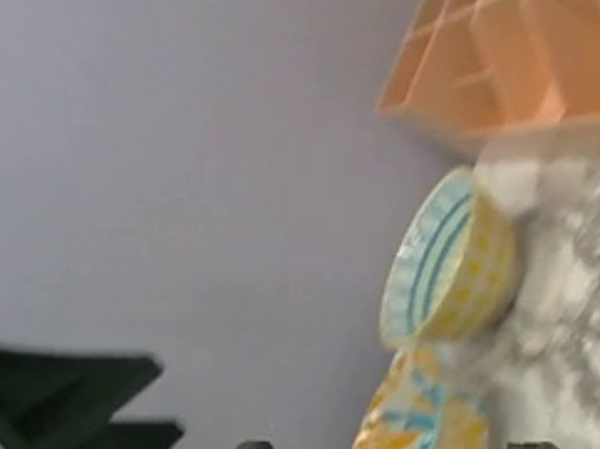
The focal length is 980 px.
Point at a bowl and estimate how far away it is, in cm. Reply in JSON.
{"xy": [457, 306], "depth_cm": 57.4}
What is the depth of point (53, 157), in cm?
71.4
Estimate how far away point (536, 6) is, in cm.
52.5
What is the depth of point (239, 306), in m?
0.770
